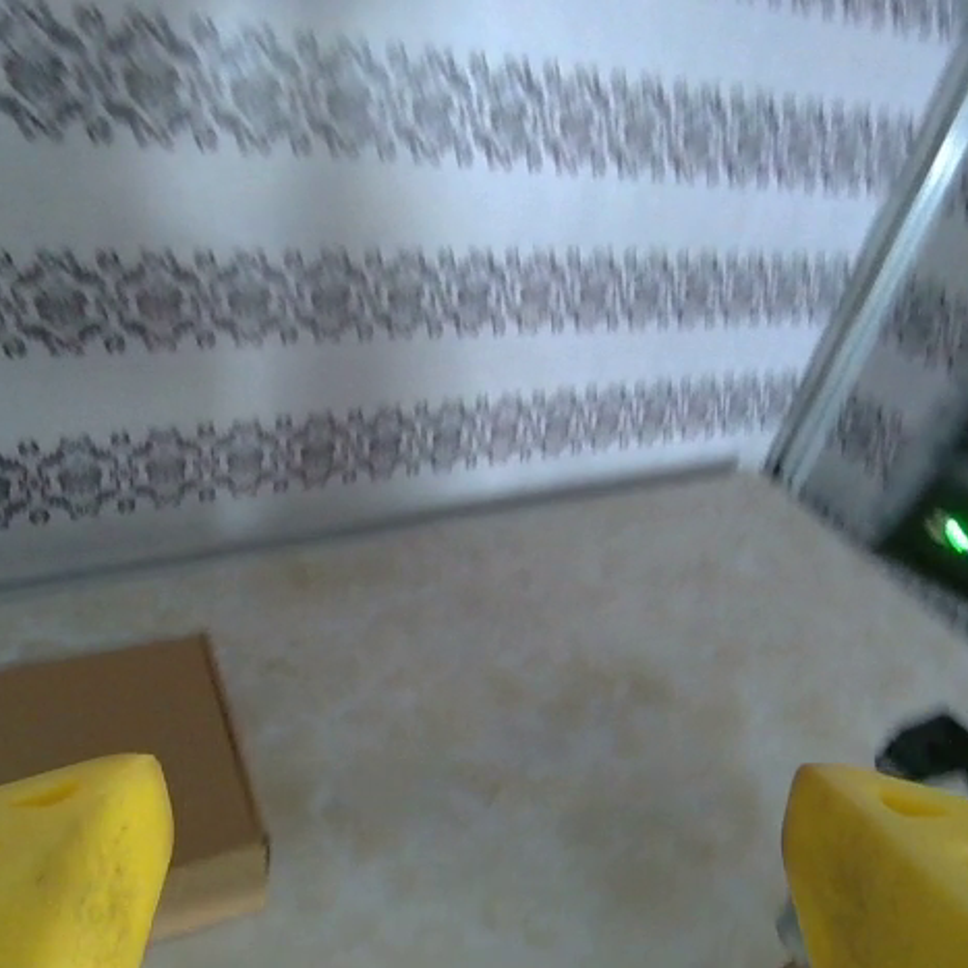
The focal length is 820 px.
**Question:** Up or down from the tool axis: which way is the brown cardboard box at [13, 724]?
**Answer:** down

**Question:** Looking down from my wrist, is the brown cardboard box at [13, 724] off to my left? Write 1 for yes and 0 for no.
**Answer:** 1

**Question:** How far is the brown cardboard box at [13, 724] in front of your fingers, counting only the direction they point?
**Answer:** 270 mm

